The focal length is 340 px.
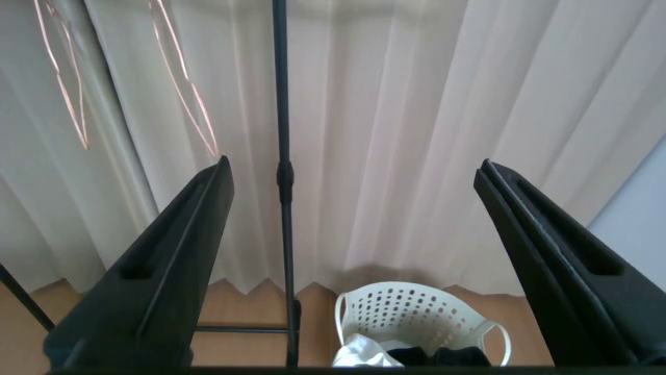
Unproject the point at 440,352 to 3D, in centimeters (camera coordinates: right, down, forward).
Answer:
(28.4, 42.7, 88.2)

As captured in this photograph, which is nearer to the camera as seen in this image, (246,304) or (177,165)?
(177,165)

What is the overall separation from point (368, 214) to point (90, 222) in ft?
2.910

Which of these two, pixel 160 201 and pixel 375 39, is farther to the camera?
pixel 160 201

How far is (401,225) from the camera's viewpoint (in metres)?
1.137

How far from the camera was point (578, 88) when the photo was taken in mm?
787

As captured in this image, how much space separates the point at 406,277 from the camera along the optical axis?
1.370m

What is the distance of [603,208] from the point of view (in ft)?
3.526

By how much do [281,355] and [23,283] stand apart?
1036 millimetres

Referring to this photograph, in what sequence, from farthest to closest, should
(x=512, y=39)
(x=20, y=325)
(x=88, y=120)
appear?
(x=20, y=325) > (x=88, y=120) > (x=512, y=39)

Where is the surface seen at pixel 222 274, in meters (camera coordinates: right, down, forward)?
(-0.441, 0.341, 1.351)

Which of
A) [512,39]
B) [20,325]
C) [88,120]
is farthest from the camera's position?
[20,325]

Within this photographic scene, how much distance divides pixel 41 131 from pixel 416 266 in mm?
1256

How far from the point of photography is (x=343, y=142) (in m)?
0.939

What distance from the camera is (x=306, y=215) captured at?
44.73 inches

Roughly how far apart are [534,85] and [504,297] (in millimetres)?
999

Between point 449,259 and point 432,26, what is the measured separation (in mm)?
883

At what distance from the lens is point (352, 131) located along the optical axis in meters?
0.903

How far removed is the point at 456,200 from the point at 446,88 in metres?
0.415

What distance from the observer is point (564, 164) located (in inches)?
37.64

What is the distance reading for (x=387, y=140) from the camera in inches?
35.96

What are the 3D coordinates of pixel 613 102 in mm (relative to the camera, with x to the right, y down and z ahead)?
(683, -211, 814)
